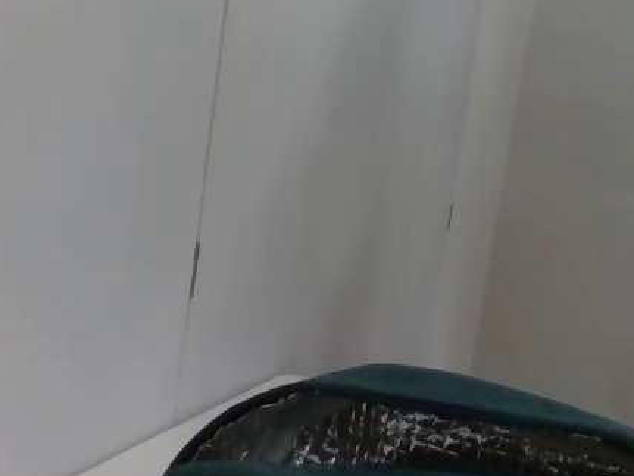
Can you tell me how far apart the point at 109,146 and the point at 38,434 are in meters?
0.17

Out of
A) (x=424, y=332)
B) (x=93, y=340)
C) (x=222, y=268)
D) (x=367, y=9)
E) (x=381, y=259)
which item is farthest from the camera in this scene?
(x=424, y=332)

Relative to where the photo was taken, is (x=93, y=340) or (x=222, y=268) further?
(x=222, y=268)

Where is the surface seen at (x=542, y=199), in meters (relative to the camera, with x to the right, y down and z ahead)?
(0.328, -0.057, 1.302)

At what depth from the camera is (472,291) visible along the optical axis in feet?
4.31

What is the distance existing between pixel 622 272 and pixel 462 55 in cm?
42.3

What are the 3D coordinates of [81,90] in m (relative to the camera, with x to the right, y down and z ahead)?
(-0.129, -0.081, 0.495)

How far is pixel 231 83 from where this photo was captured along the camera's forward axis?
626mm

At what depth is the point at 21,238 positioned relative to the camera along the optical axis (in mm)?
479

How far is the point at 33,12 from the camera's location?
452 mm

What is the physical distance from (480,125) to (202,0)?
0.67m

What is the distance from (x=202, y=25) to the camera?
58.1 centimetres

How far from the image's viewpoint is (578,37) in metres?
1.26

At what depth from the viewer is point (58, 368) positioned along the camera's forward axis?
52.9 cm

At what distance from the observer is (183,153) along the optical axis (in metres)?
0.59

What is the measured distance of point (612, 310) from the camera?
4.172 feet

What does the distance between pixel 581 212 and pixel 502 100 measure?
19.9cm

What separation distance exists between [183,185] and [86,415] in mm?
159

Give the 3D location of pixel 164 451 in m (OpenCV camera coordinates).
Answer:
(-0.104, 0.146, 0.620)

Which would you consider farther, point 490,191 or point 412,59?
point 490,191

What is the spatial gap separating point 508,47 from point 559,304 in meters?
0.38

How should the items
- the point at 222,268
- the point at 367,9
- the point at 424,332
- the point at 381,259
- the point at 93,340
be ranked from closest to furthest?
the point at 93,340, the point at 222,268, the point at 367,9, the point at 381,259, the point at 424,332

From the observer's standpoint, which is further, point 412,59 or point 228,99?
point 412,59
